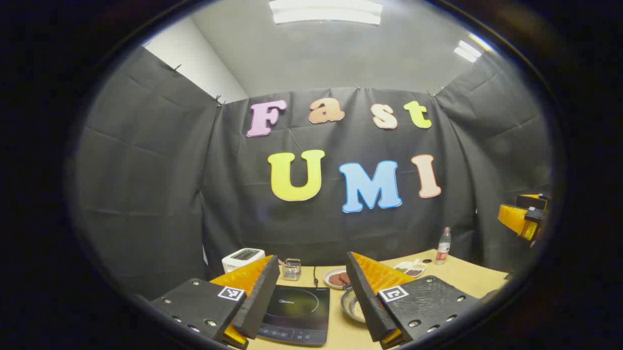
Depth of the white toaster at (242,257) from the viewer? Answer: 57.8 cm
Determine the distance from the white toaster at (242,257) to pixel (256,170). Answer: 61.0 cm
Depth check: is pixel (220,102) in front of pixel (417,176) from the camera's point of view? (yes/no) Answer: no
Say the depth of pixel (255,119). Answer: 110.9 cm
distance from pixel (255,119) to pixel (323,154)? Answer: 62.3 cm
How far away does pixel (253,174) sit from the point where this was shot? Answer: 97.9 cm
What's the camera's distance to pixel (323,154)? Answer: 97.1 cm
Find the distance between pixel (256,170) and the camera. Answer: 98.5 cm
